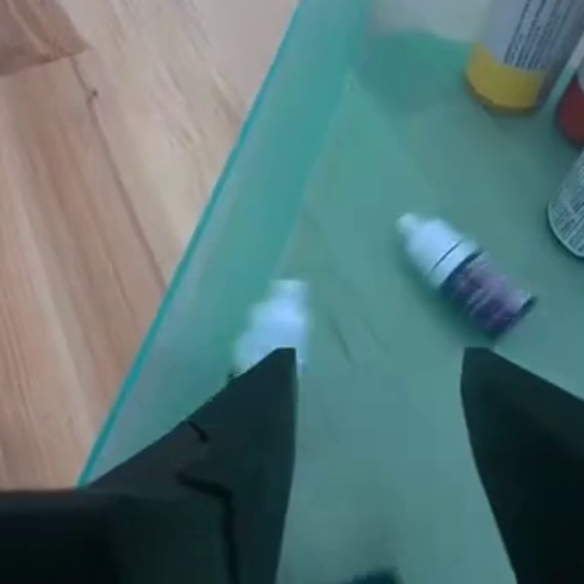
- Distance, please: fingertips to the white cap located at (x=292, y=320). Report lengths in mm.
- 62 mm.
- Measure the gap from the fingertips to the translucent green tray located at (x=372, y=144). Report lengths in mm.
- 121 mm.
